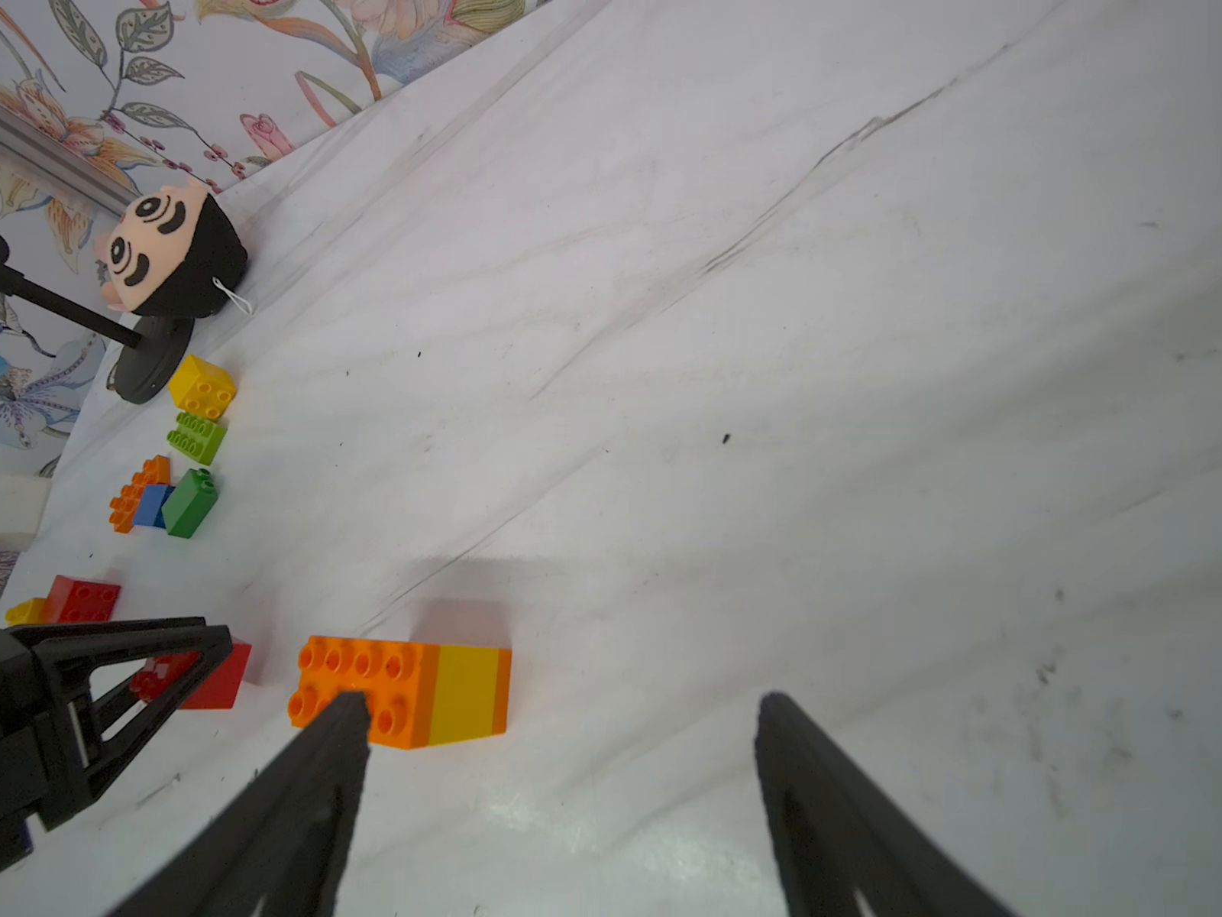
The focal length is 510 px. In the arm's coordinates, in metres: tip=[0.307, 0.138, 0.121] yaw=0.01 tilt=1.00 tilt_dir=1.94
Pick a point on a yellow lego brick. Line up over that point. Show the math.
Yellow lego brick: at (202, 390)
Going straight down, the gripper lands at: (713, 719)
Gap right in the picture ~ -0.373 m
Gap up in the picture ~ 0.215 m
Picture right, in the arm's axes = (cos(yaw), sin(yaw)) = (cos(0.01), sin(0.01)) = (1.000, 0.010)
Picture up, in the arm's axes = (-sin(yaw), cos(yaw)) = (-0.010, 1.000)
Move = gap right * picture right + gap up * picture up = -0.373 * (1.000, 0.010) + 0.215 * (-0.010, 1.000) = (-0.375, 0.211) m
Goal = tip + move = (0.307, 0.138) + (-0.375, 0.211) = (-0.068, 0.349) m
Distance to move = sqrt((-0.375)**2 + 0.211**2) = 0.430 m
Lined up before moving (within 0.02 m)? 0.430 >= 0.02, so no
